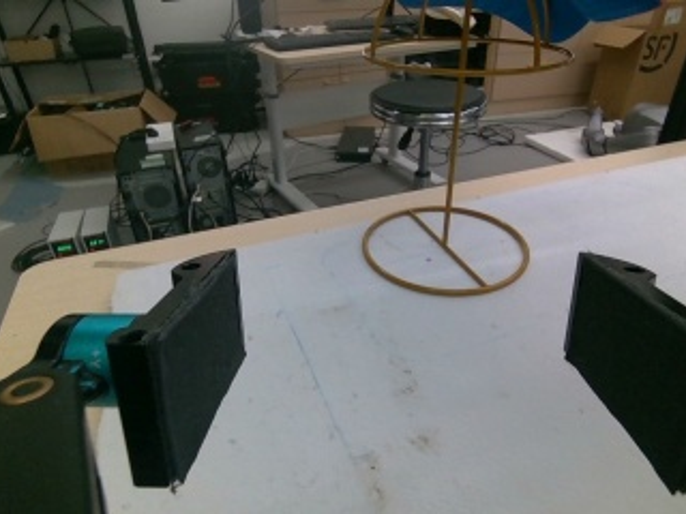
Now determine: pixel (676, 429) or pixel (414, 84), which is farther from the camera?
pixel (414, 84)
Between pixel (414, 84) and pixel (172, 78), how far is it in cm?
177.6 cm
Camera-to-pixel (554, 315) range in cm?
36.5 cm
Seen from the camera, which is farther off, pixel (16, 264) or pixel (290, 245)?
pixel (16, 264)
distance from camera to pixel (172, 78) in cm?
262.1 cm
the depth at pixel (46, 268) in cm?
48.8 cm
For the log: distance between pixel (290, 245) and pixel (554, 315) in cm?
25.3 cm
